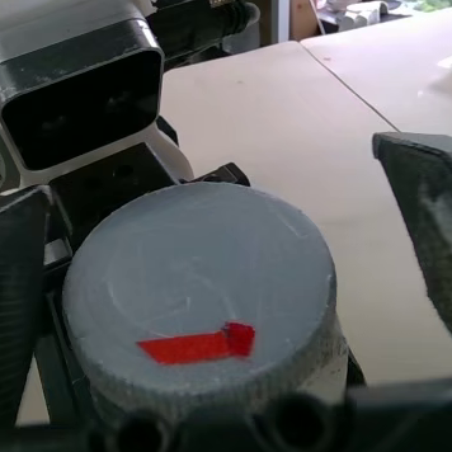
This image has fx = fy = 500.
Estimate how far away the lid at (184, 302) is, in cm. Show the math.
Actual span ≈ 4.6 cm
Opposite edges: (66, 318), (334, 284)
Apparent span = sqrt((334 - 66)^2 + (318 - 284)^2) = 270 px
Depth = focal length * actual span / apparent span = 500 * 4.6 / 270 = 8.5 cm
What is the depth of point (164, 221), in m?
0.104
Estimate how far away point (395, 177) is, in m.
0.093
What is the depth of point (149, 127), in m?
0.137
